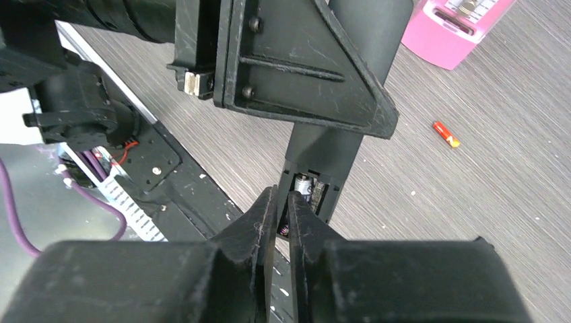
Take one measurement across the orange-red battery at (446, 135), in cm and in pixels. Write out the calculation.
True span ≈ 4.5 cm
Edge pixels: (434, 122), (457, 146)
Span in the image = √((457 - 434)² + (146 - 122)²) = 33 px
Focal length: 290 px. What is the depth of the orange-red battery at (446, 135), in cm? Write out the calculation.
Depth = focal length × true span / span in the image = 290 × 4.5 / 33 = 39.5 cm
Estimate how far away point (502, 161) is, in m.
0.403
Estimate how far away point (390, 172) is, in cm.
40.5
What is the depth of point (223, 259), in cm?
4.1
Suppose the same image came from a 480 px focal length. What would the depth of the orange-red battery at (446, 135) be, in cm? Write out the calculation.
Depth = focal length × true span / span in the image = 480 × 4.5 / 33 = 65.5 cm
